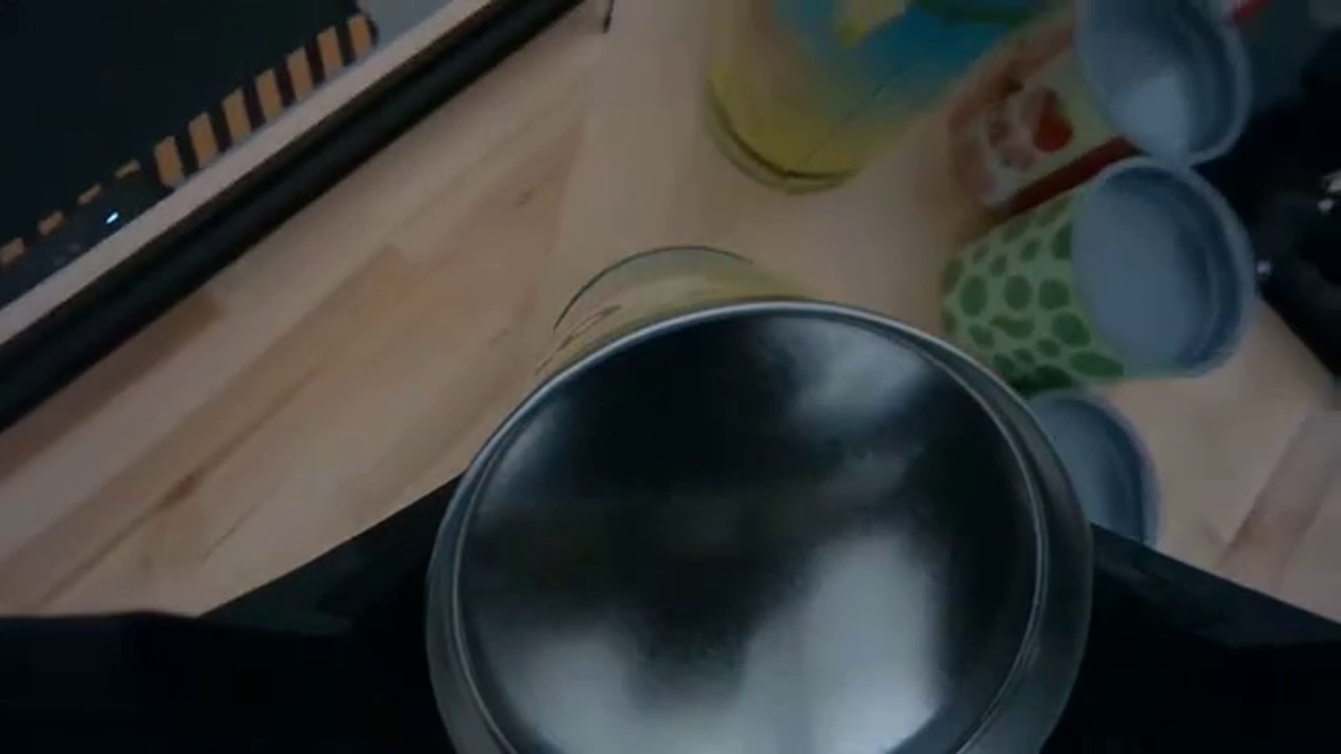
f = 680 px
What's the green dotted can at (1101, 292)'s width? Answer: 56 mm
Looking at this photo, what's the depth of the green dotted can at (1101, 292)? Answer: 188 mm
